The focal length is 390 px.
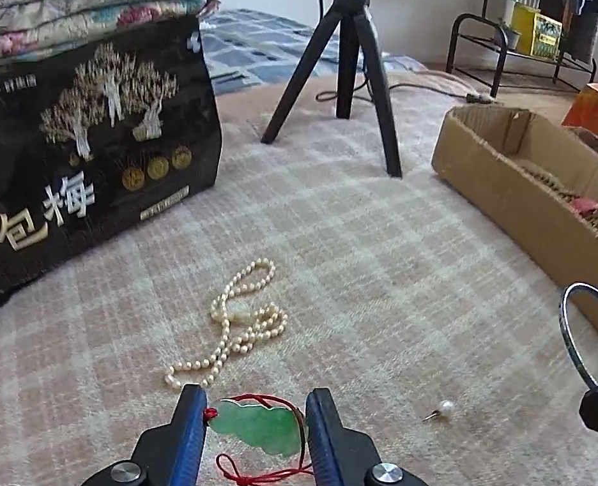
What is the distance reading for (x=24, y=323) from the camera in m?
0.206

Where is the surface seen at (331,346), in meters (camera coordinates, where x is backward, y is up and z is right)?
(-0.214, -0.057, 0.019)

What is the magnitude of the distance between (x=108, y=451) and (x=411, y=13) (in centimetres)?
231.9

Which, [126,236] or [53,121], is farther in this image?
[126,236]

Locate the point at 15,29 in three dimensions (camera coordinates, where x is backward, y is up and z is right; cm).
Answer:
(-67.2, 56.1, -65.8)

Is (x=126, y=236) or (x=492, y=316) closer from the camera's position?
(x=492, y=316)

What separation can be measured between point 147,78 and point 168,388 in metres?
0.202

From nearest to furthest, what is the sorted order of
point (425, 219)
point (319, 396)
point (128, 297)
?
1. point (319, 396)
2. point (128, 297)
3. point (425, 219)

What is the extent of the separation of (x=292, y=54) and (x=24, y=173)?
26.64 inches

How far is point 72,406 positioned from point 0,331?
87 mm

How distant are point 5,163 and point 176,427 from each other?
0.682 ft

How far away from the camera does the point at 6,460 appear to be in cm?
13.7

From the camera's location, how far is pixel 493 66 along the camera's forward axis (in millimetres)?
2227

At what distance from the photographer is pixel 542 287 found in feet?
0.859

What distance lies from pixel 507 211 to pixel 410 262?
0.104m

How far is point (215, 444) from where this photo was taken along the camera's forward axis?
6.52 inches

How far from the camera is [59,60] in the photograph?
188 millimetres

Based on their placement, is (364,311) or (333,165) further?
(333,165)

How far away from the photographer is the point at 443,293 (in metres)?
0.250

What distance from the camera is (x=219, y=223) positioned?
290mm

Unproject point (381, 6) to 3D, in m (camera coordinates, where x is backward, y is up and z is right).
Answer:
(-1.763, 1.242, 0.455)

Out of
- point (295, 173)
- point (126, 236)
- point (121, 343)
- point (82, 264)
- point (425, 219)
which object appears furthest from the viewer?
point (295, 173)

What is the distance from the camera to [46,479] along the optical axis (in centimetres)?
13.6
